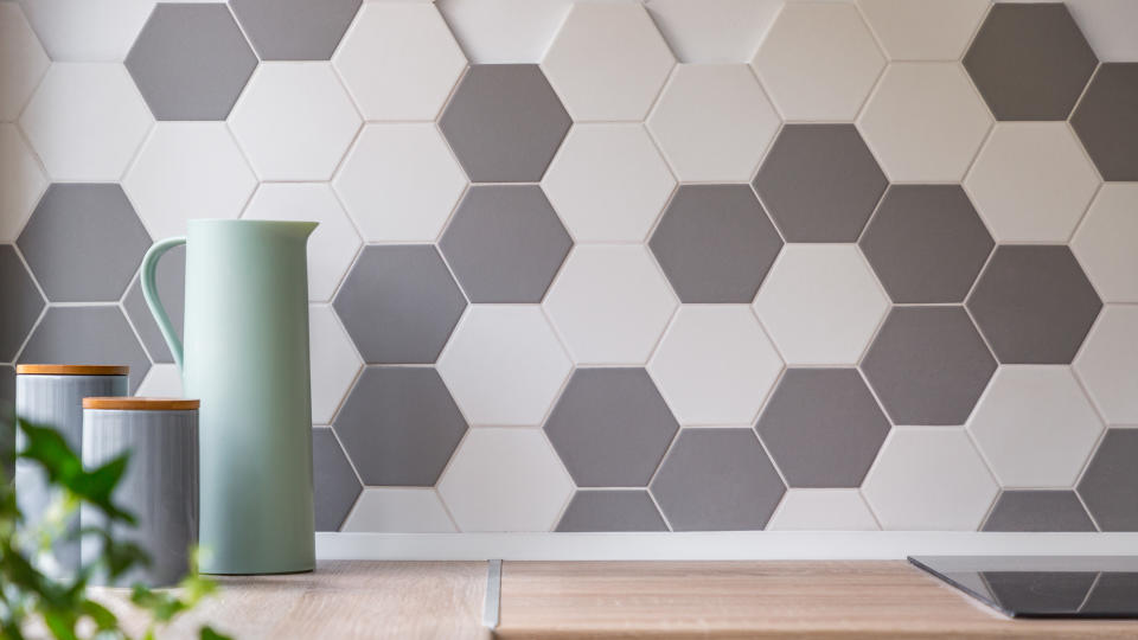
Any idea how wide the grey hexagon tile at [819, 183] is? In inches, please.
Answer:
5.0 in
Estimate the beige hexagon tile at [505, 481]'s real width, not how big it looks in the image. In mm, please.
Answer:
127 mm
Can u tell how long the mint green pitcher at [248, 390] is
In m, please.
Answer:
0.305 m
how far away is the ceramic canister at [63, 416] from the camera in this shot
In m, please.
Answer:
1.371 m
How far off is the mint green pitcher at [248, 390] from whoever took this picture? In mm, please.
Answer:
1388 mm
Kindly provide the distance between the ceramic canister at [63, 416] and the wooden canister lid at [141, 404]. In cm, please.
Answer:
9.5 cm
